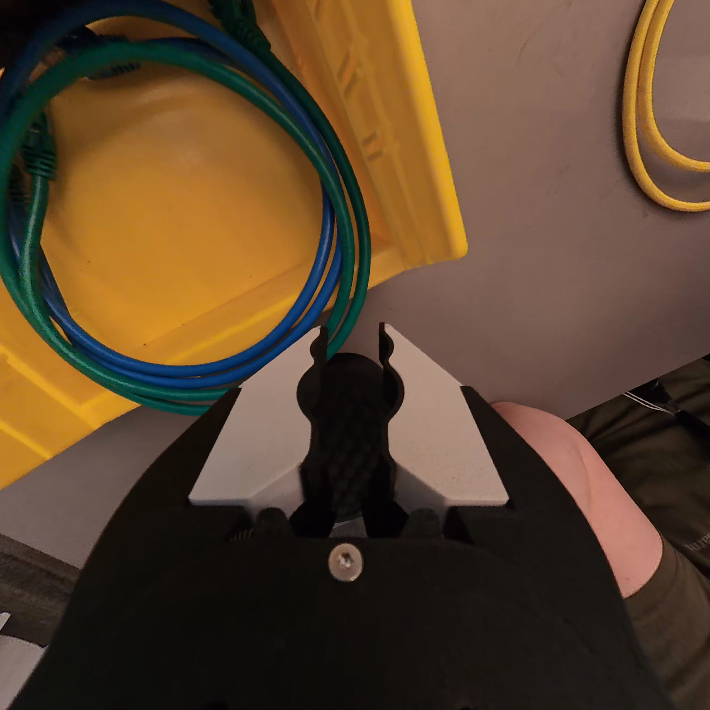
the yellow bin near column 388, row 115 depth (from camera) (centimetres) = 10
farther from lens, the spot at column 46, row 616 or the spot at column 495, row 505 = spot at column 46, row 616
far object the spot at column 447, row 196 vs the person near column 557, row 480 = spot at column 447, row 196
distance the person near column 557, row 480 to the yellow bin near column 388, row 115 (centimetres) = 12
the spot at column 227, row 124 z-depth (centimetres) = 15
